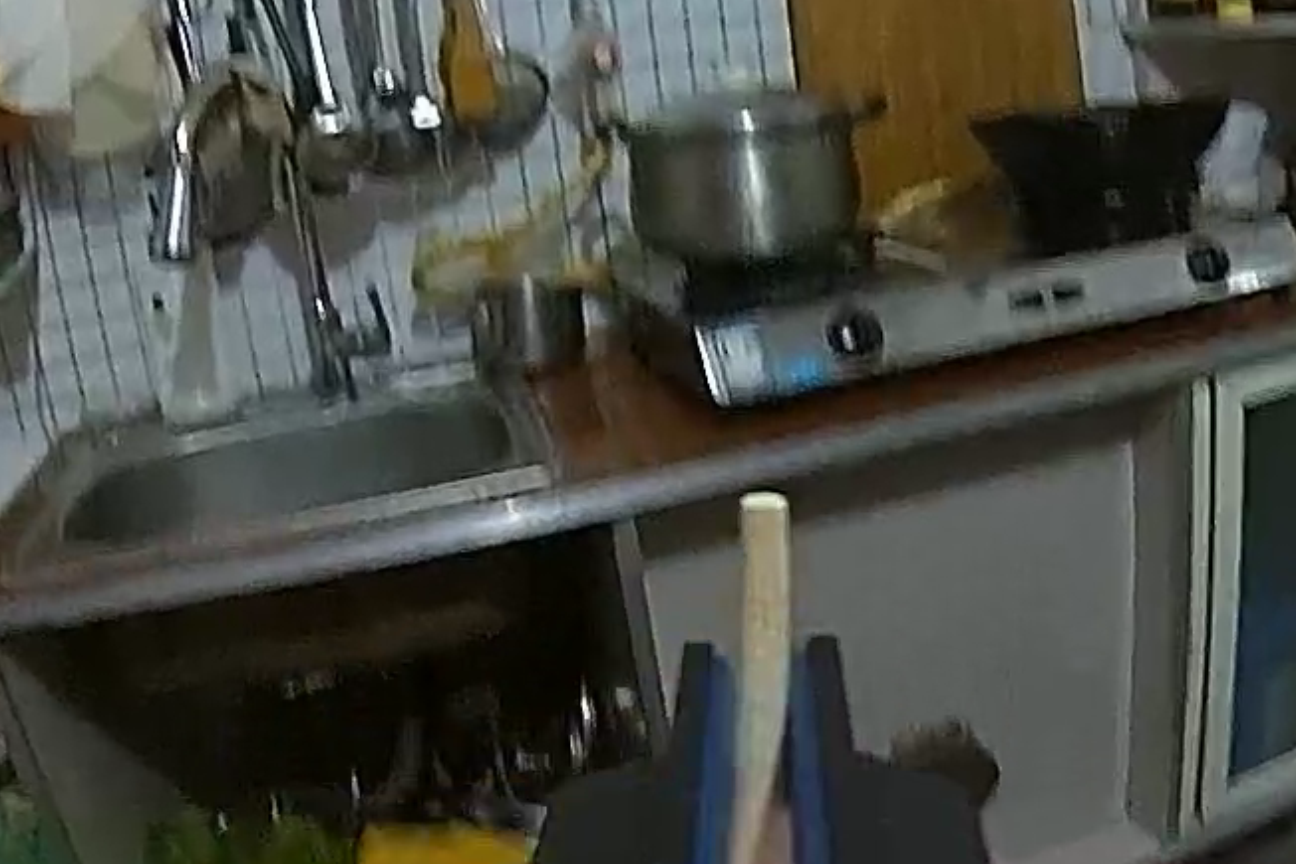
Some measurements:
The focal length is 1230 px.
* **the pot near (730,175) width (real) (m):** 0.24
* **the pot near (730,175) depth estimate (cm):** 123
